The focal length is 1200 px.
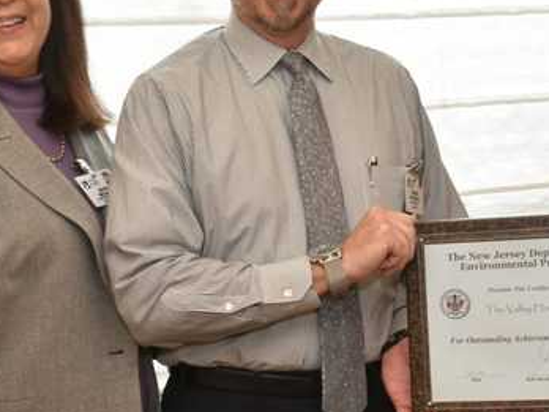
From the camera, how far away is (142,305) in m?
2.20

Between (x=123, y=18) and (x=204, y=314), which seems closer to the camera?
(x=204, y=314)

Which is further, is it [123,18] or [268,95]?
[123,18]

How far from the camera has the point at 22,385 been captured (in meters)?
2.18

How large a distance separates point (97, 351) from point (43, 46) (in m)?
0.64

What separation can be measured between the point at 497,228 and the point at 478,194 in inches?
50.3

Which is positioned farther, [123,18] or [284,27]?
[123,18]

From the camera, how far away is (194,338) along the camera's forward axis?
88.7 inches

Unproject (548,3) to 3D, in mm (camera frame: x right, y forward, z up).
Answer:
(812, 3506, 600)

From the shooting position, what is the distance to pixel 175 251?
2.25 metres

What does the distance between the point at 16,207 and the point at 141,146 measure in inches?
10.9

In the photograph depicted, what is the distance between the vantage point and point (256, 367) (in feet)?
7.53

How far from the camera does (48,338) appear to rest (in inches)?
86.2

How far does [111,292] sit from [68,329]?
125mm

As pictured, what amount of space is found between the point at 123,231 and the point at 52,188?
15 cm

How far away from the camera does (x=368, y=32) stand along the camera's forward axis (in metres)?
3.32

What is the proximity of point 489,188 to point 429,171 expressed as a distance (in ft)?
3.05

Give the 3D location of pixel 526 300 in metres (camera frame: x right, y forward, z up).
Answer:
(0.47, 2.21, -0.18)

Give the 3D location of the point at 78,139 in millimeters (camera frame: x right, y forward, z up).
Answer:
(-392, 2425, 133)

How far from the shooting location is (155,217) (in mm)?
2231

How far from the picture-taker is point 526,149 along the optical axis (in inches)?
138
